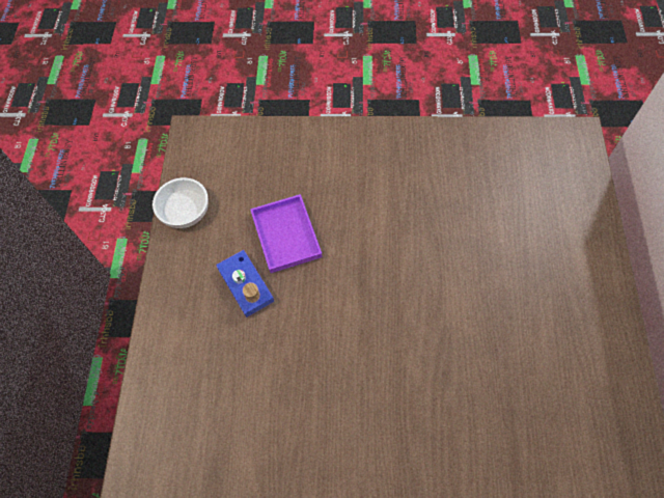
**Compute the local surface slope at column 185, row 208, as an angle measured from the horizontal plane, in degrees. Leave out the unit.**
0

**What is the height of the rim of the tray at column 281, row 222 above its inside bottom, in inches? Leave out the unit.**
0.4

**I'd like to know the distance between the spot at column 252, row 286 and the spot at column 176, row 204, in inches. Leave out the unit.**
7.3

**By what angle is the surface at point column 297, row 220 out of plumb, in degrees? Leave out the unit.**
90

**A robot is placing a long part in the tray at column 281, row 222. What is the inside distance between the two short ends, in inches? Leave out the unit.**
3.6

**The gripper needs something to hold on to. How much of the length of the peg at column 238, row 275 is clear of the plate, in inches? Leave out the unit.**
0.3

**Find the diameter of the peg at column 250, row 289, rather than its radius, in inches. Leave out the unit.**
0.7

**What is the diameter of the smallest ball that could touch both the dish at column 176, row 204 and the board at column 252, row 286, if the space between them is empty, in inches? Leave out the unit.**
2.8

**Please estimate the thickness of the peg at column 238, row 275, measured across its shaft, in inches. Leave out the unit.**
0.6

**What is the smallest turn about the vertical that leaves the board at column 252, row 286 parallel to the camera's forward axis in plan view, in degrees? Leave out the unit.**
28

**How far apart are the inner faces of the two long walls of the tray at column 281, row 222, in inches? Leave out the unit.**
2.6

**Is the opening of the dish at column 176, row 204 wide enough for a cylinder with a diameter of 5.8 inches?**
no

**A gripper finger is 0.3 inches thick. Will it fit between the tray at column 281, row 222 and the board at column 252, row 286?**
yes

